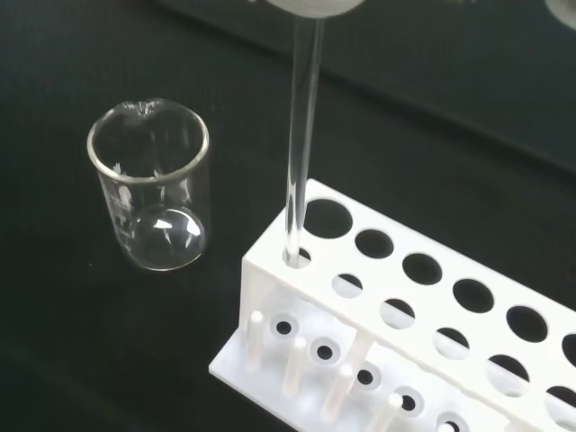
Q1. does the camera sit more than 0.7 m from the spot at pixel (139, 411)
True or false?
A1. False

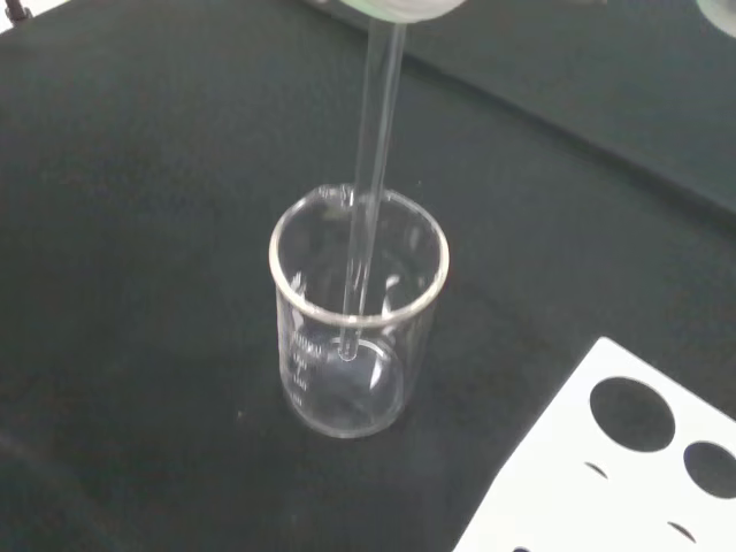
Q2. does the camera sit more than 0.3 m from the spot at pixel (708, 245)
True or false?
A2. True

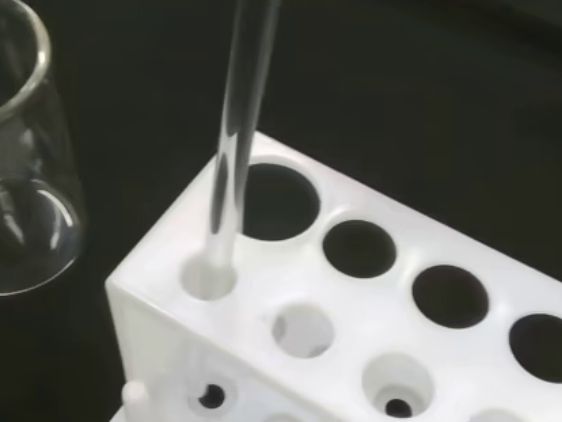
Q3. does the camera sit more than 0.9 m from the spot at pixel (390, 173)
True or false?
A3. False

